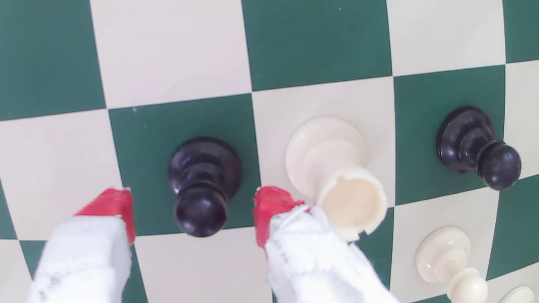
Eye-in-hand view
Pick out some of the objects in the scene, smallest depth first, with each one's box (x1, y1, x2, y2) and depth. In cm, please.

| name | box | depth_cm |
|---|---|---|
| white chess pawn | [285, 117, 387, 241] | 11.3 |
| black plastic object | [436, 106, 521, 190] | 11.8 |
| black chess pawn | [168, 137, 242, 237] | 12.0 |

